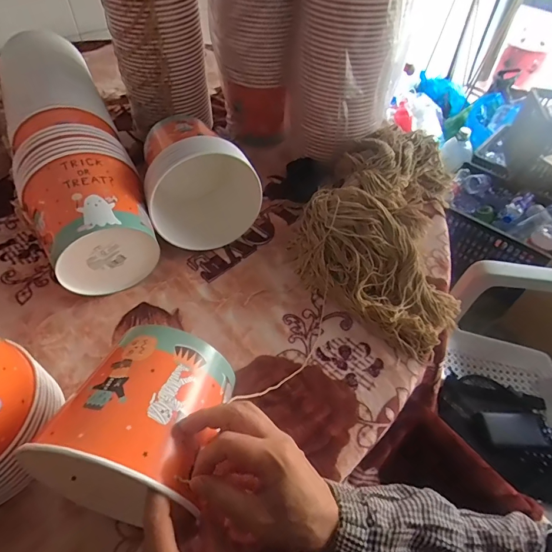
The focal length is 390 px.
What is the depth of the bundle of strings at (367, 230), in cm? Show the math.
Endpoints: (419, 130), (419, 363)
Physical span ≈ 37.4 cm
Span in pixels = 363 − 130 = 233 px
Distance from the camera = focal length × physical span / span in pixels = 390 × 37.4 / 233 = 62.6 cm
